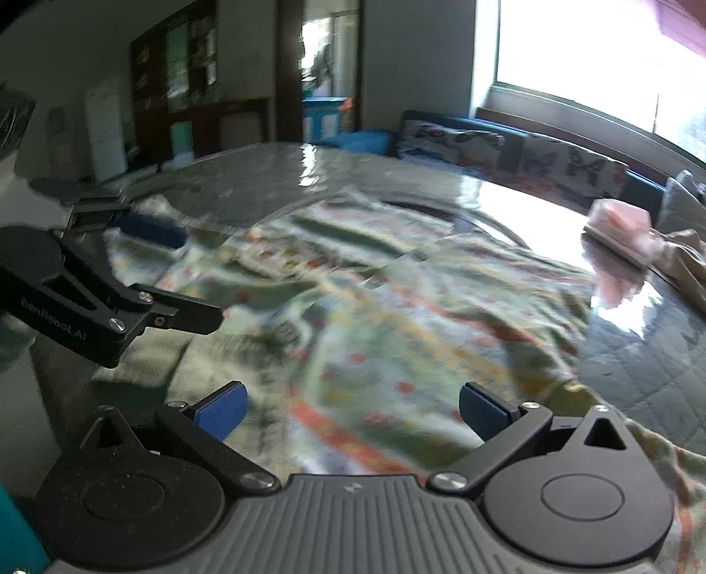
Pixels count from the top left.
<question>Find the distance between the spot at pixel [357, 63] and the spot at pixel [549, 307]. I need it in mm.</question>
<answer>~2348 mm.</answer>
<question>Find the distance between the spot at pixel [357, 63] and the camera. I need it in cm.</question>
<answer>~185.1 cm.</answer>
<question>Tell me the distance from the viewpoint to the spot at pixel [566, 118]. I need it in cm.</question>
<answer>~173.9 cm.</answer>
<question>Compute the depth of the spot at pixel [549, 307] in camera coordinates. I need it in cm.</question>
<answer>~23.8 cm.</answer>
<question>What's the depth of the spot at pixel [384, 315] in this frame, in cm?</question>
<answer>~22.5 cm.</answer>
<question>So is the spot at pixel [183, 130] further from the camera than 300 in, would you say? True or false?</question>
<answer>False.</answer>
